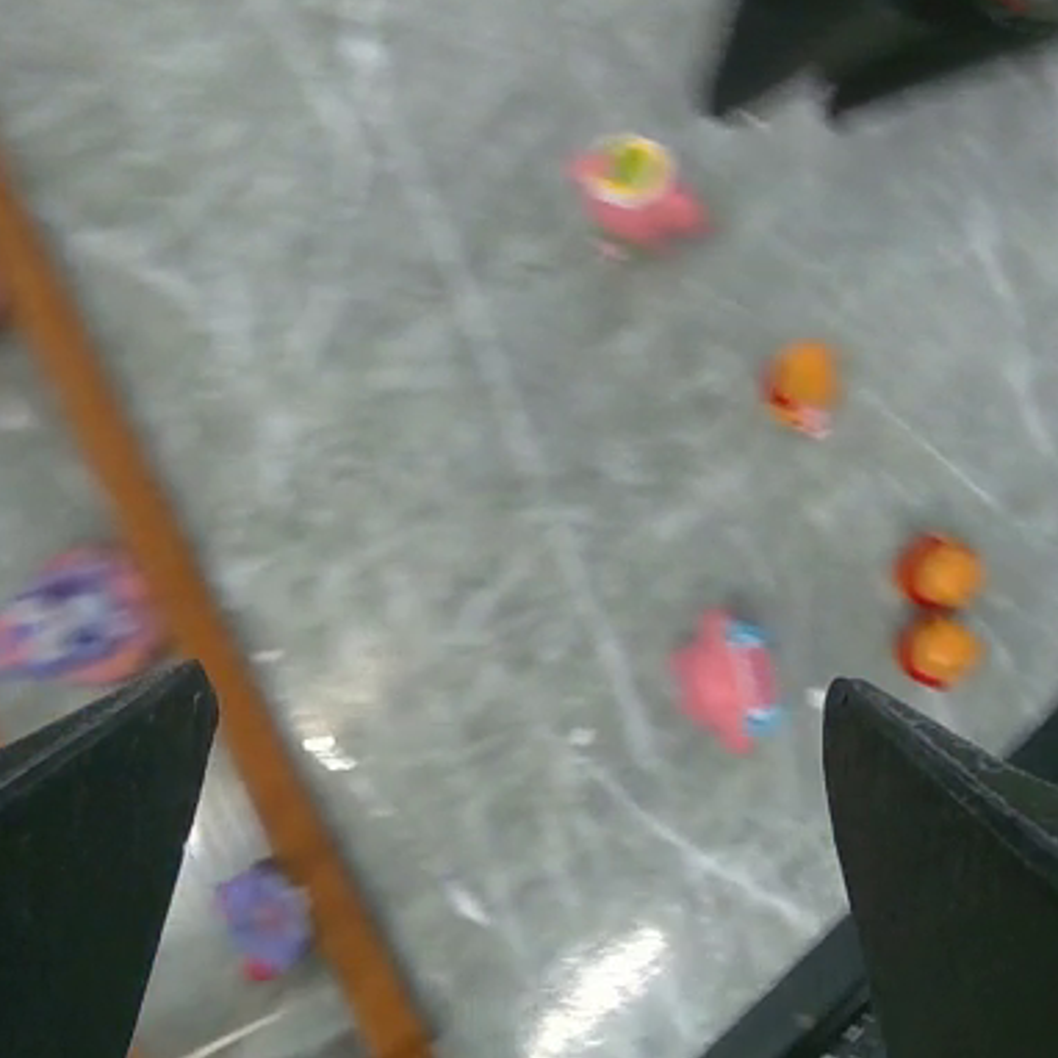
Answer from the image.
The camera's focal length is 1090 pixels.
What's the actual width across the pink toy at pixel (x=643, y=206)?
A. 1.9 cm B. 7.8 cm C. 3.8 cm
C
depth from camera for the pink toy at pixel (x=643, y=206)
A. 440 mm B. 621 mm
A
